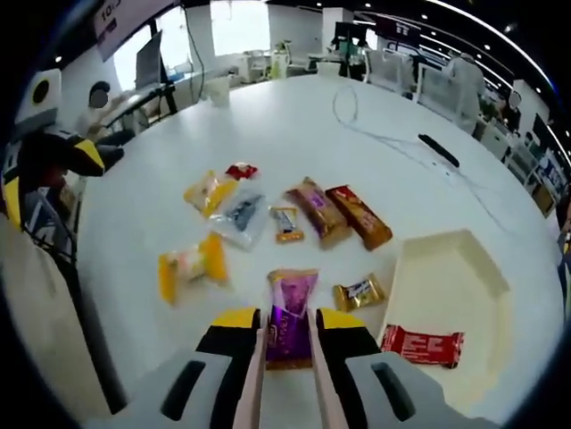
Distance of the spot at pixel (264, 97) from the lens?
Roughly 0.471 metres from the viewpoint.
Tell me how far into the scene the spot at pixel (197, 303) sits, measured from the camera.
I'd estimate 0.145 metres.
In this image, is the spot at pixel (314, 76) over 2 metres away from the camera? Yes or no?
No.
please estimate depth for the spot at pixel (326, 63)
I'd say 0.654 metres.
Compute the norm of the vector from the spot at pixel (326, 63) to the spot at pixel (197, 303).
I get 1.002 metres.
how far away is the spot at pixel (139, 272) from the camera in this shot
The depth is 0.158 metres.
